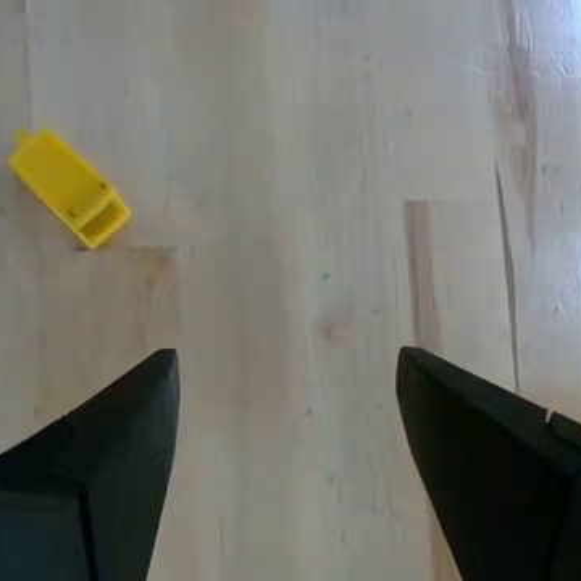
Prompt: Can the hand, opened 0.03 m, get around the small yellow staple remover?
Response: Yep.

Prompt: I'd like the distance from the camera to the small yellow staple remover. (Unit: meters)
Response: 0.153

